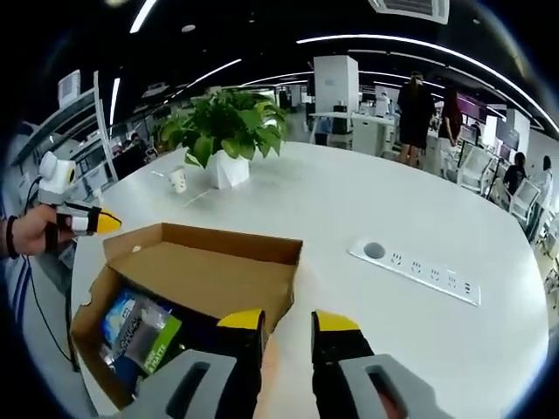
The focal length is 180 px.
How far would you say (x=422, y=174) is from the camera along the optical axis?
590 millimetres

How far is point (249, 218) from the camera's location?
1.337ft

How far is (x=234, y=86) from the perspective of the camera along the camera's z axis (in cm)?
467.3

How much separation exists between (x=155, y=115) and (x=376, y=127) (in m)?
6.118

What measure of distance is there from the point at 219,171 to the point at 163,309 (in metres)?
0.424

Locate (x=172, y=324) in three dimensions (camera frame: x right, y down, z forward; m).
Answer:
(-0.118, 0.104, 0.144)

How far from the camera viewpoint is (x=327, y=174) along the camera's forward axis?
22.71 inches

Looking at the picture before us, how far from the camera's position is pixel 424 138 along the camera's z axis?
1.715 meters

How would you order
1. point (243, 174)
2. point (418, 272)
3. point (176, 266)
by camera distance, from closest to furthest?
point (176, 266), point (418, 272), point (243, 174)

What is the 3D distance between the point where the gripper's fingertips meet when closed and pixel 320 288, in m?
0.140

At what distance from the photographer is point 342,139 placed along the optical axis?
12.725 feet

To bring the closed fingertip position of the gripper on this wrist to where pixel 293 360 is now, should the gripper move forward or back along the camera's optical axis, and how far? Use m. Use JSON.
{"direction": "forward", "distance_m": 0.048}

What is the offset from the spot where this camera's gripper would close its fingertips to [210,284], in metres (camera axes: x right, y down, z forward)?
(-0.104, 0.017, 0.074)

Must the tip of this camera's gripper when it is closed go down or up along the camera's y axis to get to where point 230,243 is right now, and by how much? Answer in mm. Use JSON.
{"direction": "up", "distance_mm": 24}

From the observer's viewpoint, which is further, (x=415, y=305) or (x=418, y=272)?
(x=418, y=272)

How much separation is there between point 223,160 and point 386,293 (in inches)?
19.43

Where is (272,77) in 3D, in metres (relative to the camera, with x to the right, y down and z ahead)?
(-0.433, -4.662, 4.461)

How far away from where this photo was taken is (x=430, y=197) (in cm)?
44.0

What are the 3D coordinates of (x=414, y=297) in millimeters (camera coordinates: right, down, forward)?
(197, 113, 218)

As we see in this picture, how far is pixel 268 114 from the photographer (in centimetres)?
42.3

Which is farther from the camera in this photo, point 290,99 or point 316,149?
point 290,99

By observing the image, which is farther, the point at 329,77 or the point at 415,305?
the point at 329,77

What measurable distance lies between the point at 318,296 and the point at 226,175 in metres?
0.425

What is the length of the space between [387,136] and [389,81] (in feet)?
12.064

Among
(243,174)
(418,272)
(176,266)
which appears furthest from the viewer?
(243,174)

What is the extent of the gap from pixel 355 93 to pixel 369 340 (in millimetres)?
5790

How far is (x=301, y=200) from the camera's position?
0.453 m
